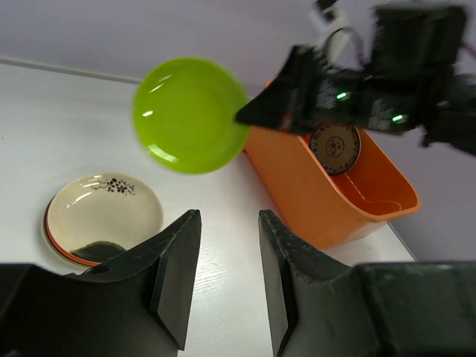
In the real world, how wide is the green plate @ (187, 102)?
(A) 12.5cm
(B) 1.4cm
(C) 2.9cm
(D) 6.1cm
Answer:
A
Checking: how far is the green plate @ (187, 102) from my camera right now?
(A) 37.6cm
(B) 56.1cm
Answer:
A
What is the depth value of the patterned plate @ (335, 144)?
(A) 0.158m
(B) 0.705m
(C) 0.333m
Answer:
B
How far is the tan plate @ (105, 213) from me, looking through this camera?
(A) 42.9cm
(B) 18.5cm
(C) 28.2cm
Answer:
A
